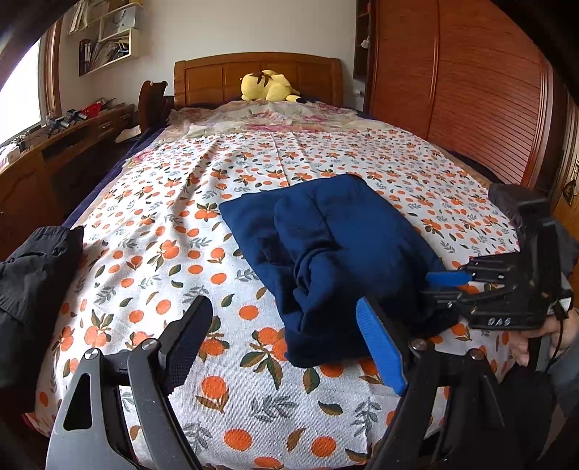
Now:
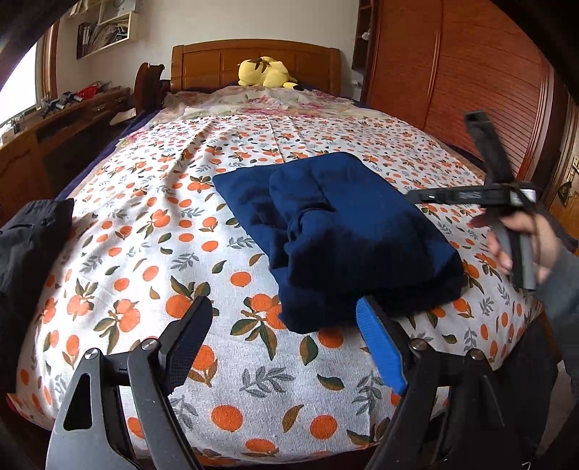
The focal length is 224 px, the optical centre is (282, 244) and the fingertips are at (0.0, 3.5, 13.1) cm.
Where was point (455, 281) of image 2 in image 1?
[453, 309]
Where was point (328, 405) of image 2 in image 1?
[328, 428]
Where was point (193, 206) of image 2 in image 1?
[201, 236]
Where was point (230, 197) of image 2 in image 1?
[236, 227]
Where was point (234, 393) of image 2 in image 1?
[244, 418]
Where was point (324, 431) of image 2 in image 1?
[324, 450]
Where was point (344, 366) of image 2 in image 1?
[343, 393]
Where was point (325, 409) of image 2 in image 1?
[326, 431]
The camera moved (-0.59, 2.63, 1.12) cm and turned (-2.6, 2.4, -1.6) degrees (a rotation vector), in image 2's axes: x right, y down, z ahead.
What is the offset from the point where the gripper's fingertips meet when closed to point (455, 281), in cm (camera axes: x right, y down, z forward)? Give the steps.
In image 1: (453, 309)
Lens distortion: too large to triangulate
Estimated depth ≈ 19.2 cm
Right of the camera ≈ 19.3 cm
Down from the camera ≈ 4.2 cm
Offset = (right, down, depth) - fingertips = (19.3, 4.2, 19.2) - (0.0, 3.5, 13.1) = (19.3, 0.7, 6.1) cm
Is that point where the fingertips would close? no
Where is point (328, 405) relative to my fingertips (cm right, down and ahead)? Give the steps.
In image 1: (328, 428)
Lens distortion: too large to triangulate
Estimated depth ≈ 12.6 cm
Right of the camera ≈ 3.2 cm
Down from the camera ≈ 11.4 cm
Offset = (right, down, depth) - fingertips = (3.2, 11.4, 12.6) - (0.0, 3.5, 13.1) = (3.2, 7.9, -0.5) cm
Is that point where the fingertips would close? no
